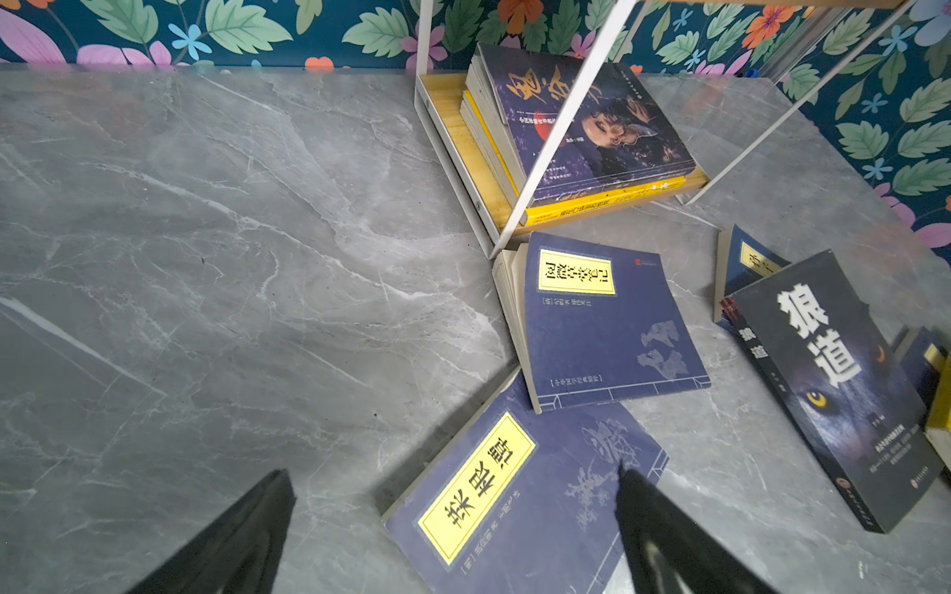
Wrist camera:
Q: Going from the bottom of the image toward the top, which do you get to later: the yellow label at (450, 520) or the dark book at (814, 343)?
A: the dark book
Q: Which side of the yellow label at (450, 520) is the inner side, facing the dark book at (814, 343), in the image, left or right?
A: right
Q: If the lens is focused on the dark book at (814, 343), should I tell the photographer to turn the focus nearer or farther to sharpen the yellow label at (450, 520)?
A: nearer
Q: Suppose the dark book at (814, 343) is pushed on its left side, camera view. Does it slide toward the yellow label at (450, 520)?
A: no
Q: If the robot collected items in top-down order as shown in the photo, which of the yellow label at (450, 520) or the dark book at (814, 343) would be collected later?
A: the yellow label
